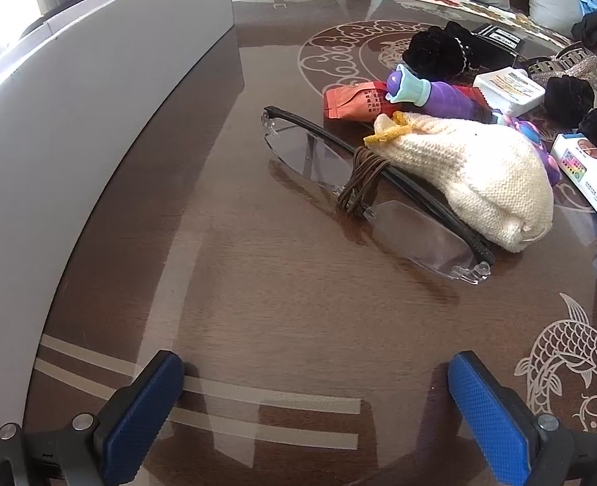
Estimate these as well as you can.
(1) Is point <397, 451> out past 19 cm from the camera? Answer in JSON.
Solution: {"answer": false}
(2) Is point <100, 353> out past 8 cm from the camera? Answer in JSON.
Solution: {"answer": true}
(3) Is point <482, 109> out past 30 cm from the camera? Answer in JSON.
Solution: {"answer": false}
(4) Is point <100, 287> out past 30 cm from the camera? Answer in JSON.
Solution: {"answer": false}
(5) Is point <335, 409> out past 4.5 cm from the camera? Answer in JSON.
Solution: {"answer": true}
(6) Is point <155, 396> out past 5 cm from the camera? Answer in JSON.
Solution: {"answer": true}
